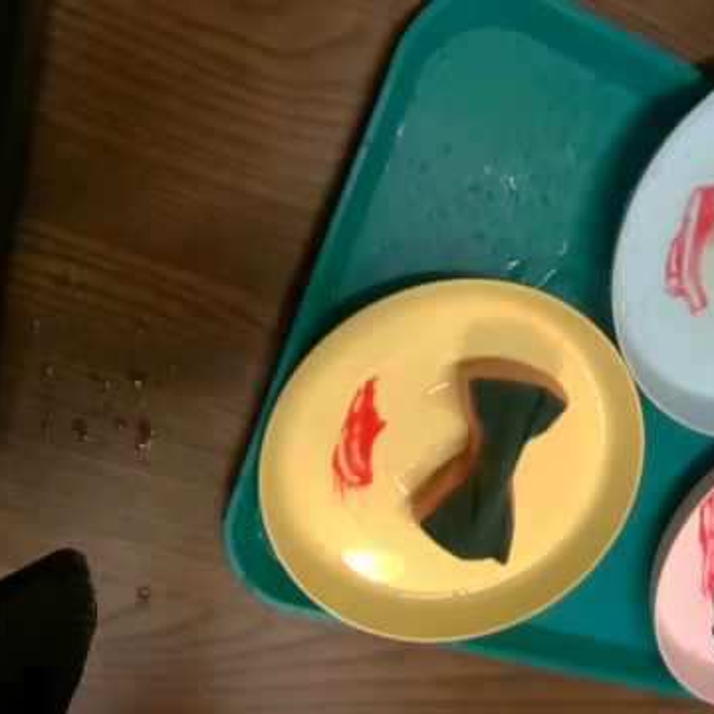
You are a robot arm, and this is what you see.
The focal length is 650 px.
**Across, is the yellow-green plate at (357, 554) bigger than 7.8 centimeters? Answer in JSON.**
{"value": true}

**Camera distance of the yellow-green plate at (357, 554)? Give it in cm. Answer in JSON.**
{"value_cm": 32.6}

